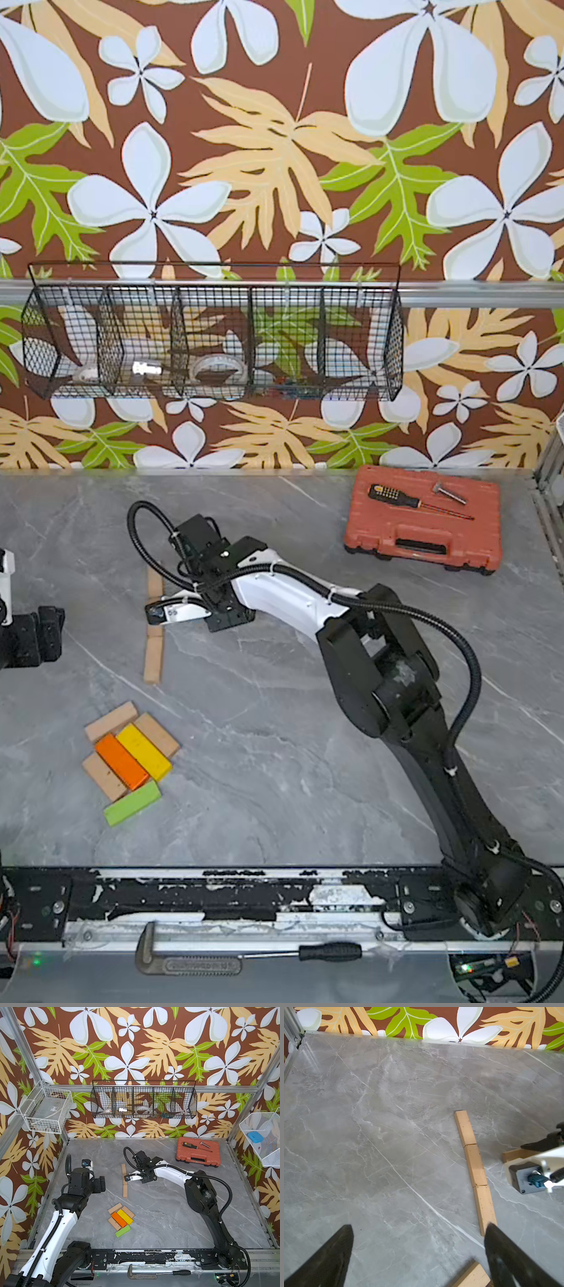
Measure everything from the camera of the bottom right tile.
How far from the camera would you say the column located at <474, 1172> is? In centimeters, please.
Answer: Estimated at 29.4 cm.
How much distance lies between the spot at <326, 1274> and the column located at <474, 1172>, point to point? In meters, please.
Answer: Roughly 0.263 m.
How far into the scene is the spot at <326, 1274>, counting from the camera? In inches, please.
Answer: The camera is 2.7 in from the spot at <326, 1274>.
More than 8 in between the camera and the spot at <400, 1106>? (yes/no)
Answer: Yes.
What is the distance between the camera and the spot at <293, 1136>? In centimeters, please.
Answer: 29.4 cm.
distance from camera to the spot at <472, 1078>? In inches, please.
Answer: That's 16.0 in.
